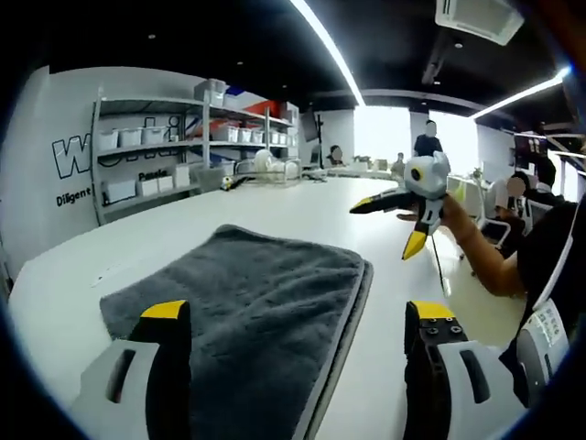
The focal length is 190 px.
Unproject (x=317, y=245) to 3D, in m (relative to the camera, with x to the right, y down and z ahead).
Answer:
(0.038, 0.048, 0.354)

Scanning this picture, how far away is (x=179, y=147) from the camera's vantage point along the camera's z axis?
2.406 metres

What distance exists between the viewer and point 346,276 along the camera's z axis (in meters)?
0.270

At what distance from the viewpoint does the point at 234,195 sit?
1033mm

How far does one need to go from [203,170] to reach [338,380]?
7.032ft

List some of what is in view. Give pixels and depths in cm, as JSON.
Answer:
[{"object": "towel", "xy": [247, 312], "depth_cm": 19.5}]

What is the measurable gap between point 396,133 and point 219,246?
5.850 meters

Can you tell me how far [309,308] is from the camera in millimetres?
205

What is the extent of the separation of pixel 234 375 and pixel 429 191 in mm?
361

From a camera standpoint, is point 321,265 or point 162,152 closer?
point 321,265

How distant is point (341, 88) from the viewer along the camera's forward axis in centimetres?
423.6

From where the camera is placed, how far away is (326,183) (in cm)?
139.1

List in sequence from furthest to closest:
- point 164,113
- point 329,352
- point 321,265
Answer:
1. point 164,113
2. point 321,265
3. point 329,352

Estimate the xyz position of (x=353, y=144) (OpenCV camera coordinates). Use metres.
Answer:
(1.735, -2.262, 5.403)

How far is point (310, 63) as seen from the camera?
2.973 m

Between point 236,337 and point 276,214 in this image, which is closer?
point 236,337

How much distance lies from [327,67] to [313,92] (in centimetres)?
150.5

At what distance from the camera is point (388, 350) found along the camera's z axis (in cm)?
15.4
